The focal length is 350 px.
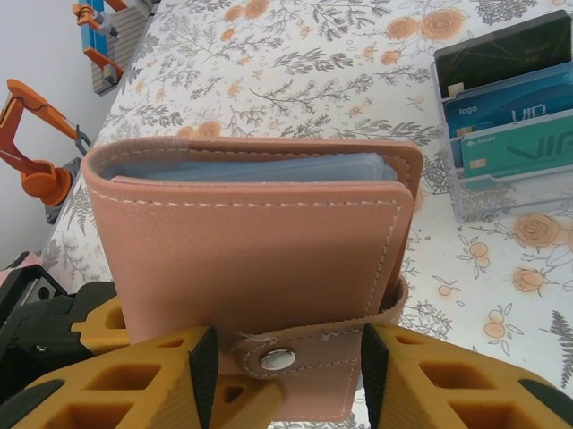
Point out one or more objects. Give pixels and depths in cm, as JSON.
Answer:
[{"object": "snap strap", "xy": [295, 358], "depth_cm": 9.9}, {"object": "card holder", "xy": [260, 242], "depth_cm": 7.3}]

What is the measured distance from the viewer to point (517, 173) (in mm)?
273

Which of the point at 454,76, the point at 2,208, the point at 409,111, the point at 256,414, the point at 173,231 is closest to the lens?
the point at 173,231

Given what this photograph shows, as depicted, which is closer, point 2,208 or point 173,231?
point 173,231

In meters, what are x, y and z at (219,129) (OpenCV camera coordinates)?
(-0.086, -0.108, 0.451)

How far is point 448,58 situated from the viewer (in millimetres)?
268

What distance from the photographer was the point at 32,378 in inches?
4.54

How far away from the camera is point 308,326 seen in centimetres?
9.1

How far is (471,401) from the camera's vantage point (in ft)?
0.190

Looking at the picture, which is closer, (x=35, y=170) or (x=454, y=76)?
(x=454, y=76)

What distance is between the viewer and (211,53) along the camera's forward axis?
20.07 inches

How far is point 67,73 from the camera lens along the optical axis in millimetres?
592

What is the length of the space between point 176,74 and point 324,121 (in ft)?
0.902

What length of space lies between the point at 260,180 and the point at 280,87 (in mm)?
381

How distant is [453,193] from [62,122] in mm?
620

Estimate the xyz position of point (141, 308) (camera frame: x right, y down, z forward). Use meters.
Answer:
(-0.036, 0.023, 0.086)

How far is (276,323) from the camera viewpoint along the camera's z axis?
0.295ft
